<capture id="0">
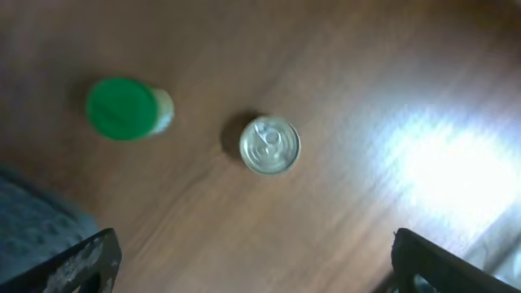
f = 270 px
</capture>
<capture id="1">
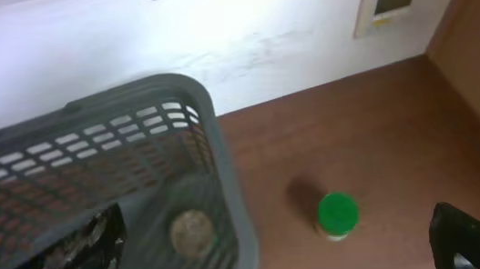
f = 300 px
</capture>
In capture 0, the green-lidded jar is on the left.
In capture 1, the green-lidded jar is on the right.
